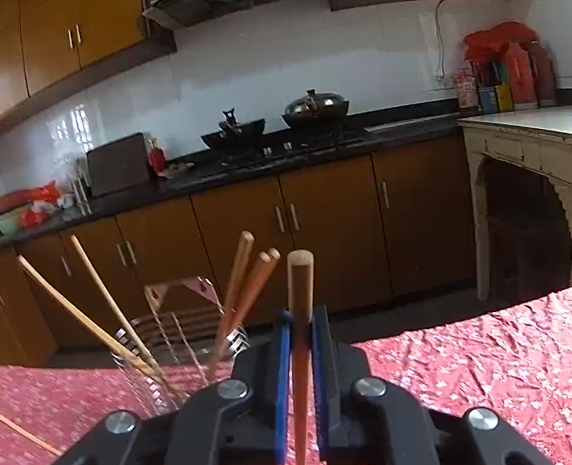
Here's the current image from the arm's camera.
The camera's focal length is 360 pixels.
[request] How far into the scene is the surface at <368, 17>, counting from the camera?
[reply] 1664 millimetres
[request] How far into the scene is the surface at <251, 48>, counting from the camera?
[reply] 1755 millimetres
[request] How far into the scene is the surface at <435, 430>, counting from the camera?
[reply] 63 millimetres
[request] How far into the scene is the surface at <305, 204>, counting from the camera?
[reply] 1433 millimetres
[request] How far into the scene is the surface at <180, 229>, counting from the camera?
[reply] 1489 millimetres
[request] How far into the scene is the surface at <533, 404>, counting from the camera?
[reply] 274 millimetres
